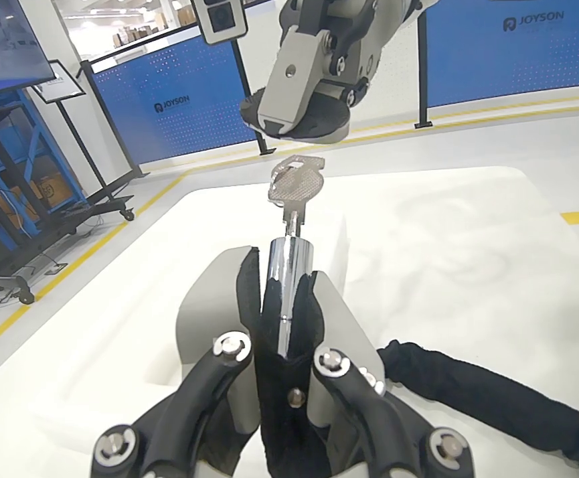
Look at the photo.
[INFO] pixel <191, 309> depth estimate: 0.096 m
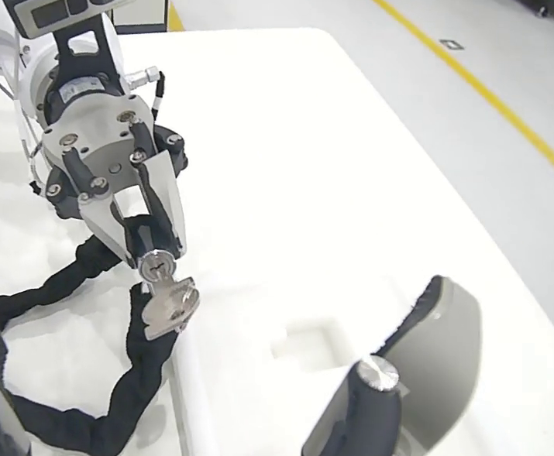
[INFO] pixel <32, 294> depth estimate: 0.266 m
